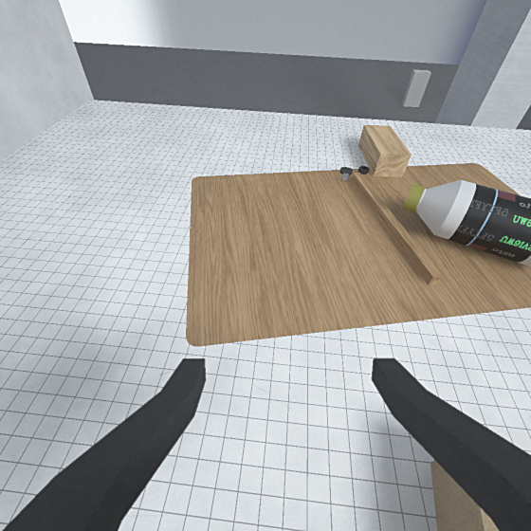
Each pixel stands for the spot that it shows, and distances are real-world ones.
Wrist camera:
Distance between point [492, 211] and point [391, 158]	16.4cm
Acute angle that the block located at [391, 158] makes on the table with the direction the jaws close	89 degrees
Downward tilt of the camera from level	46 degrees
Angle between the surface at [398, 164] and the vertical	0 degrees
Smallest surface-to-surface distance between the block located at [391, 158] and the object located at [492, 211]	8.5cm
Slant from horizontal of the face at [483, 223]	68 degrees
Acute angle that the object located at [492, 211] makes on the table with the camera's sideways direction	30 degrees
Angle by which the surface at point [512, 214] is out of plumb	50 degrees
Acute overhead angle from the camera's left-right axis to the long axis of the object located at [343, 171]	72 degrees
